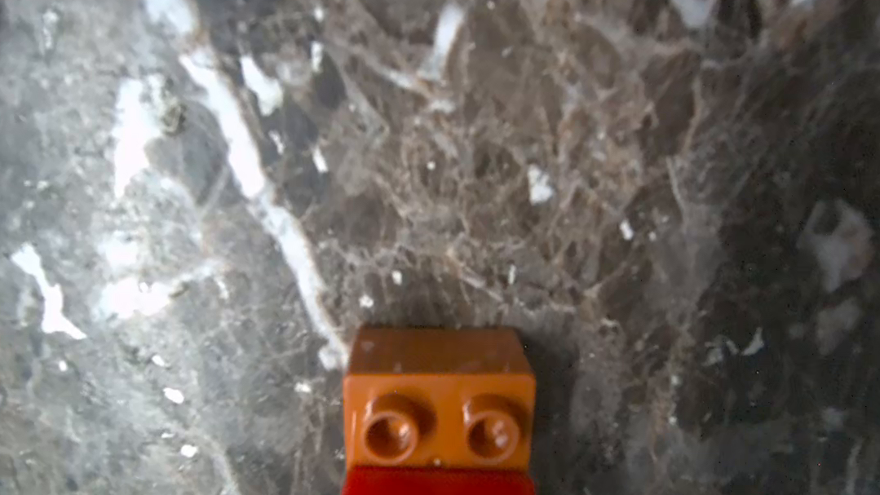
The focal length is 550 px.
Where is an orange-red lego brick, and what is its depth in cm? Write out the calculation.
Position in the image: (440, 389)
Opposite edges: (344, 399), (533, 399)
Size in the image = 533 − 344 = 189 px
Real size ≈ 3.1 cm
Distance = focal length × real size / size in the image = 550 × 3.1 / 189 = 9.0 cm
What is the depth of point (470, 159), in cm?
9.9
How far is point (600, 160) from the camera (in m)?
0.099
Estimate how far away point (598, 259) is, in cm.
10.5
